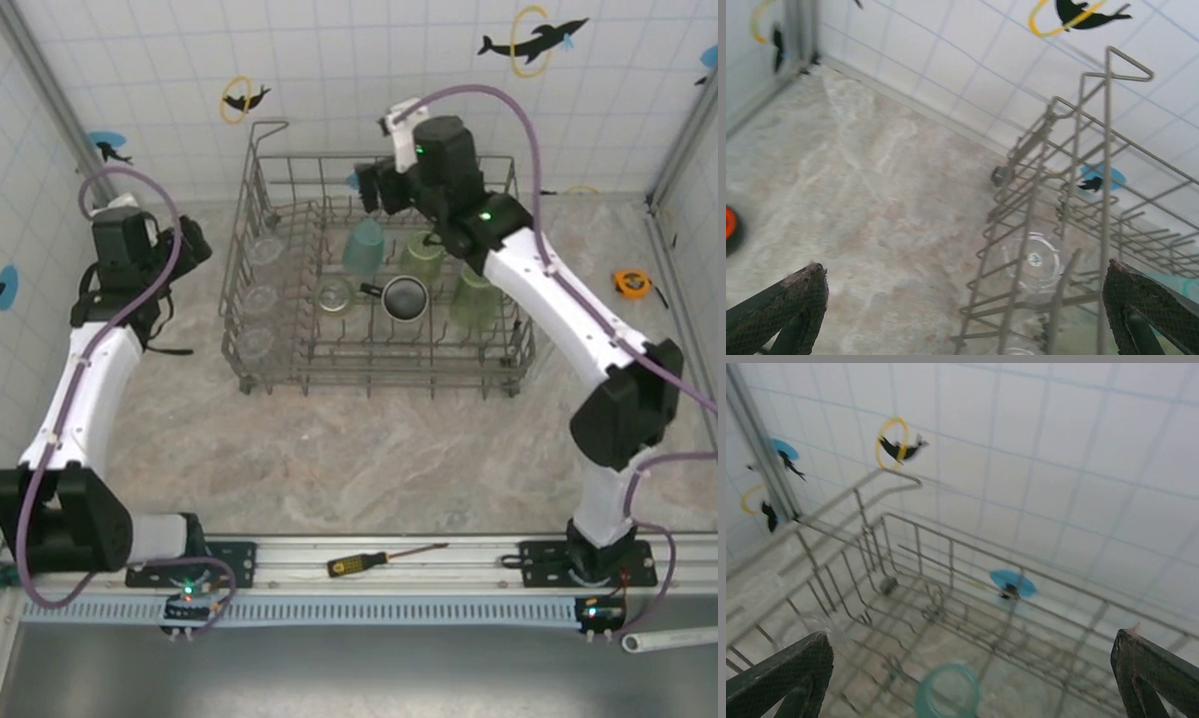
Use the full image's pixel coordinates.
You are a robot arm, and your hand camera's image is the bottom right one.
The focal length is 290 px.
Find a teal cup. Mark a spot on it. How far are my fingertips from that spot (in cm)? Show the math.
Where the fingertips would meet: at (971, 646), depth ≈ 9.5 cm
Teal cup: at (948, 691), depth ≈ 28.8 cm
Ahead = object depth - fingertip depth = 28.8 - 9.5 = 19.3 cm
Right of the fingertips ≈ -1.9 cm
Down from the fingertips ≈ 11.7 cm
Straight-line distance = √(ahead² + right² + down²) = √(19.3² + (-1.9)² + 11.7²) = 22.6 cm
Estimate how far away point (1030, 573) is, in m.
0.500
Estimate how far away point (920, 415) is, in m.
0.404
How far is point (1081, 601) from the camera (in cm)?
48.5
